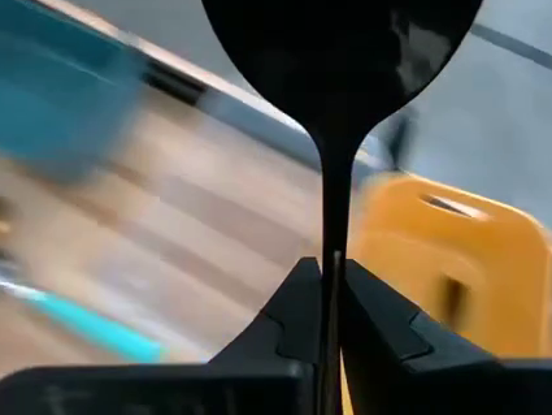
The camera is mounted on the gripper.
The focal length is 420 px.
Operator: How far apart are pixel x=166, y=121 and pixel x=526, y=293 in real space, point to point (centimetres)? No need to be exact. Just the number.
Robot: 34
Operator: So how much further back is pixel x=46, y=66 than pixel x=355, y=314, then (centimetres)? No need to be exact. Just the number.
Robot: 34
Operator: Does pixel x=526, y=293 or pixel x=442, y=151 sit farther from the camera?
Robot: pixel x=442, y=151
